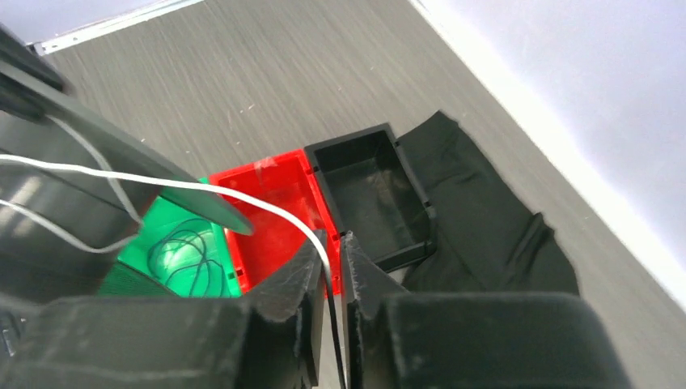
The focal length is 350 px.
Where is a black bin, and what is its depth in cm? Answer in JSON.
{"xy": [379, 207], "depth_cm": 50.4}
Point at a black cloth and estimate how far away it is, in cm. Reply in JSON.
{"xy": [498, 253], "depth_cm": 47.5}
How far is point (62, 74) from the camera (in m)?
0.542
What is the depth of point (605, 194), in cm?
53.5
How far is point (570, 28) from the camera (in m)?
0.473
